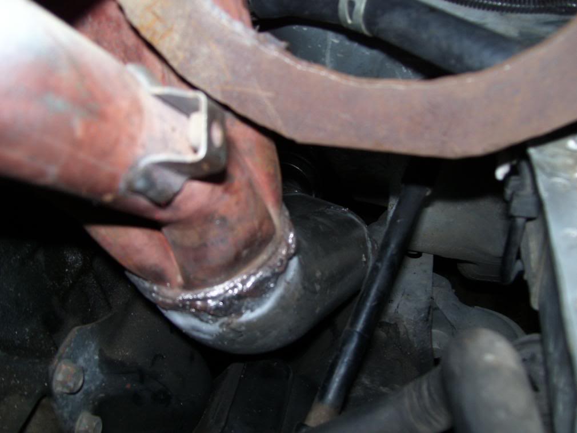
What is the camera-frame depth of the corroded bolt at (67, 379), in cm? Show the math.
Edge pixels: (67, 359), (67, 394)
True size across the view ≈ 2.4 cm
Size in the image = 394 − 359 = 35 px
Focal length ≈ 600 px
Depth = focal length × true size / size in the image = 600 × 2.4 / 35 = 41.1 cm
